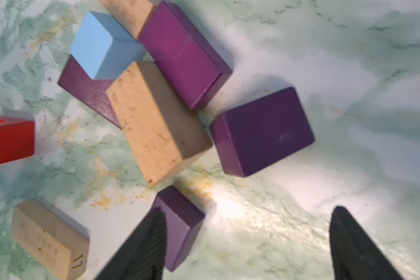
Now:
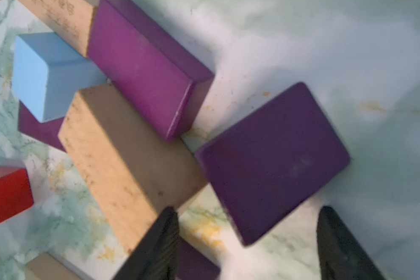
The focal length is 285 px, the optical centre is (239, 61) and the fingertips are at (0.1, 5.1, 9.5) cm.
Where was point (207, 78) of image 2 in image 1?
[228, 72]
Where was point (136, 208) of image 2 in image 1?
[165, 149]
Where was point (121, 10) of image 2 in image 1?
[175, 12]
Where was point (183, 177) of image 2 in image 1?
[196, 138]
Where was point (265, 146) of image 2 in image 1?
[264, 120]
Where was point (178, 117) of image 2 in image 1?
[203, 95]
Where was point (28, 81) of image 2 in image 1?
[90, 46]
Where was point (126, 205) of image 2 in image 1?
[157, 146]
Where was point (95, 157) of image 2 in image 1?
[138, 110]
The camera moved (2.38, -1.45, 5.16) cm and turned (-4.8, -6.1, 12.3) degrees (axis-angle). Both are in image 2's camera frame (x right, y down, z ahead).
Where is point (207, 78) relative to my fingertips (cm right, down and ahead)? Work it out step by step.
Same point in image 1: (228, 72)
Lens distortion: small
Without the rotation = (228, 72) rotated by (4.8, 6.1, -12.3) degrees = (258, 47)
Disparity in x = 258 - 207 = 51 px
Pixels from centre = 258 - 239 = 19 px
Depth = (focal length × move right - pixels from centre × move ahead) / disparity = (285 × 2.38 - 19 × 5.16) / 51 = (678.3 - 98.04) / 51 = 580.26 / 51 = 11.4 cm
Right of the camera = (x - centre x) × depth / focal length = (207 - 239) × 11.4 / 285 = -1.3 cm
Down from the camera = (y - centre y) × depth / focal length = (78 - 61) × 11.4 / 285 = 0.7 cm
From the fingertips = (right, down, depth) - fingertips = (-1.3, 0.7, 11.4) - (0.1, 5.1, 9.5) = (-1.4, -4.4, 1.9) cm
Would the fingertips close on that exact spot? no
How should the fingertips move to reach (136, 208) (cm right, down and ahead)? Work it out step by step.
Same point in image 1: (165, 149)
Lens distortion: small
Without the rotation = (165, 149) rotated by (4.8, 6.1, -12.3) degrees = (215, 132)
Disparity in x = 215 - 136 = 79 px
Pixels from centre = 215 - 239 = -24 px
Depth = (focal length × move right - pixels from centre × move ahead) / disparity = (285 × 2.38 - (-24) × 5.16) / 79 = (678.3 - (-123.84)) / 79 = 802.14 / 79 = 10.2 cm
Right of the camera ≈ -3.7 cm
Down from the camera ≈ 4.9 cm
From the fingertips = (right, down, depth) - fingertips = (-3.7, 4.9, 10.2) - (0.1, 5.1, 9.5) = (-3.8, -0.2, 0.7) cm
Would the fingertips close on that exact spot? maybe
